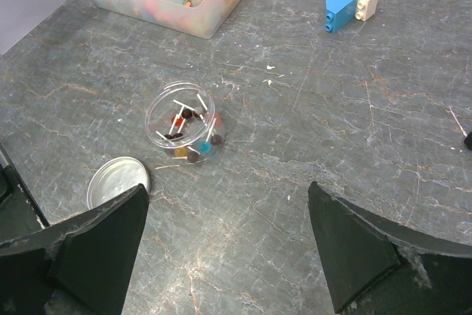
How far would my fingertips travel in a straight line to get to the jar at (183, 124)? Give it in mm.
The fingertips are 242 mm from the jar at (183, 124).
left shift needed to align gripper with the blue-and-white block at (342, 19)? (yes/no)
no
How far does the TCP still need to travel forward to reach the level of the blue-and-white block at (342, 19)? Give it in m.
About 0.293 m, forward only.
